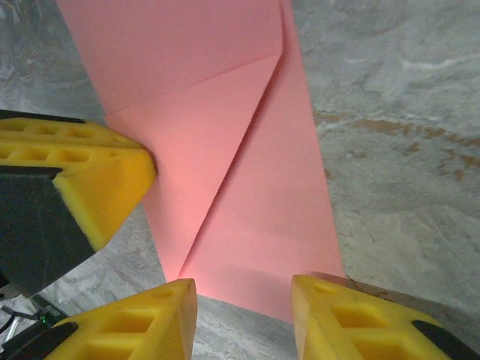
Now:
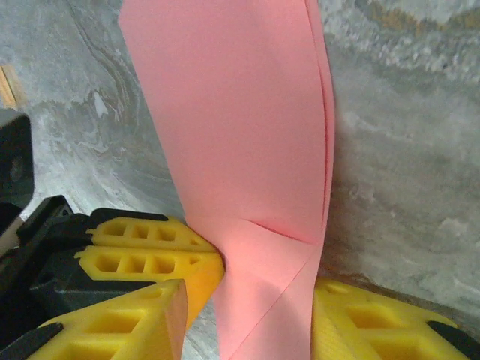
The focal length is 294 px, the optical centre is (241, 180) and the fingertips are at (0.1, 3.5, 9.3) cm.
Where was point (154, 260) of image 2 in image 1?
[62, 151]
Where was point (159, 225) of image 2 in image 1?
[72, 126]
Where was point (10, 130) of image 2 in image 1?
out of view
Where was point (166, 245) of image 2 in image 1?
[79, 141]
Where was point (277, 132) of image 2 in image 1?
out of view
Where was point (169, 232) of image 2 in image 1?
[84, 132]
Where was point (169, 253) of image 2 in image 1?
[81, 146]
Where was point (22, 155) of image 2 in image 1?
out of view
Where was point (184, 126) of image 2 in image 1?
out of view
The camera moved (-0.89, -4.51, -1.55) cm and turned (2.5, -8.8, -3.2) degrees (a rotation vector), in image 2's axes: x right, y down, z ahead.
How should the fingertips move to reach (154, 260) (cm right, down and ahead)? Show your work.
Match in image 1: (62, 151)
Lens distortion: small
With the camera's turn undone = (62, 151) rotated by (-2.5, 8.8, 3.2) degrees = (121, 158)
Parallax in y = 158 - 260 = -102 px
Pixels from centre = 158 - 180 = -22 px
Depth = (focal length * move down - pixels from centre * move ahead) / parallax = (294 * (-4.51) - (-22) * (-1.55)) / (-102) = (-1325.94 - 34.1) / (-102) = -1360.04 / (-102) = 13.3 cm
Right of the camera = (x - centre x) * depth / focal length = (154 - 241) * 13.3 / 294 = -3.9 cm
Down from the camera = (y - centre y) * depth / focal length = (260 - 180) * 13.3 / 294 = 3.6 cm
From the fingertips = (right, down, depth) - fingertips = (-3.9, 3.6, 13.3) - (0.1, 3.5, 9.3) = (-4.0, 0.1, 4.0) cm
Between the fingers? no
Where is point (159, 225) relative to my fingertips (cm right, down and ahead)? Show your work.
Match in image 1: (72, 126)
Lens distortion: small
With the camera's turn undone = (72, 126) rotated by (-2.5, 8.8, 3.2) degrees = (131, 135)
Parallax in y = 135 - 225 = -90 px
Pixels from centre = 135 - 180 = -45 px
Depth = (focal length * move down - pixels from centre * move ahead) / parallax = (294 * (-4.51) - (-45) * (-1.55)) / (-90) = (-1325.94 - 69.75) / (-90) = -1395.69 / (-90) = 15.5 cm
Right of the camera = (x - centre x) * depth / focal length = (159 - 241) * 15.5 / 294 = -4.3 cm
Down from the camera = (y - centre y) * depth / focal length = (225 - 180) * 15.5 / 294 = 2.4 cm
From the fingertips = (right, down, depth) - fingertips = (-4.3, 2.4, 15.5) - (0.1, 3.5, 9.3) = (-4.4, -1.1, 6.2) cm
Between the fingers? no
